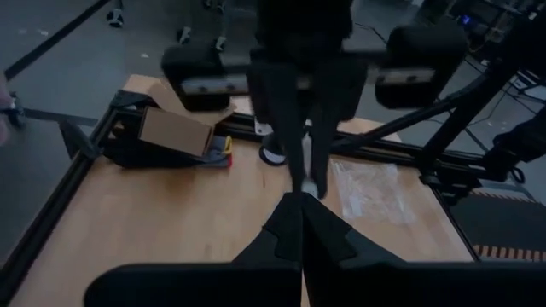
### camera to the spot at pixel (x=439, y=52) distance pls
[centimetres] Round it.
17 centimetres

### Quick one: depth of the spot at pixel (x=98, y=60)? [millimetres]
1943 millimetres

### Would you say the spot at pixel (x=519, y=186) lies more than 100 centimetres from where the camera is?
yep

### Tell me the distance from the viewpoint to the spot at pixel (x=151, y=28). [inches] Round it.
98 inches

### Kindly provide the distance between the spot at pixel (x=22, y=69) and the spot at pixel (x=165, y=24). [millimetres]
1303 millimetres

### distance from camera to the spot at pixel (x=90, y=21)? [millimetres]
2320 millimetres

